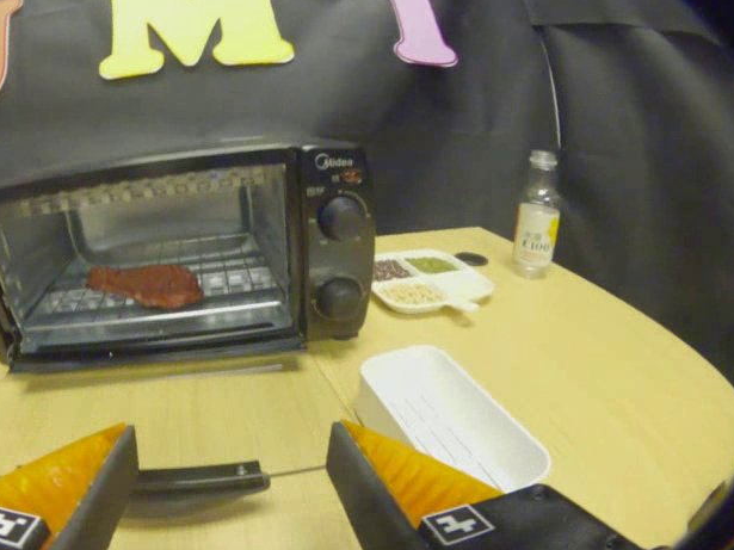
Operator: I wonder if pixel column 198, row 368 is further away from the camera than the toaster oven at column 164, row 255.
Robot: No
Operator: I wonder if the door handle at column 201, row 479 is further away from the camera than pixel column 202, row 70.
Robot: No
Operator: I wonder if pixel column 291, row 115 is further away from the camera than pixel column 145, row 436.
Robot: Yes
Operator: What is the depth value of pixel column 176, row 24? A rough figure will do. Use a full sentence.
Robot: Pixel column 176, row 24 has a depth from the camera of 48 cm.
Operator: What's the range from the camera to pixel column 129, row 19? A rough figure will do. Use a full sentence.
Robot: The scene depth at pixel column 129, row 19 is 44 cm.
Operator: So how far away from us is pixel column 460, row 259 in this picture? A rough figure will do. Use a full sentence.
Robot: In this image, the depth of pixel column 460, row 259 is roughly 59 cm.
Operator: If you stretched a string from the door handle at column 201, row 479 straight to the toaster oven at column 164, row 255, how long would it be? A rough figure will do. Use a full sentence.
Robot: The door handle at column 201, row 479 and the toaster oven at column 164, row 255 sit about 37 cm from each other.
